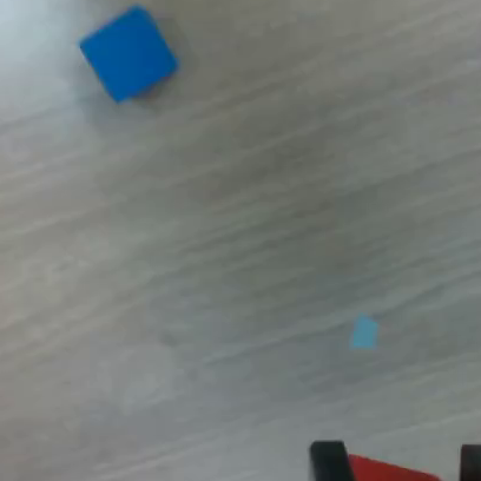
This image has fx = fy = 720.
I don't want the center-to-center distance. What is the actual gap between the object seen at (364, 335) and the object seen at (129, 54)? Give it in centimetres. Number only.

13.4

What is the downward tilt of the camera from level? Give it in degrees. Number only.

74

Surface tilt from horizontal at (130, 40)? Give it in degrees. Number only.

0

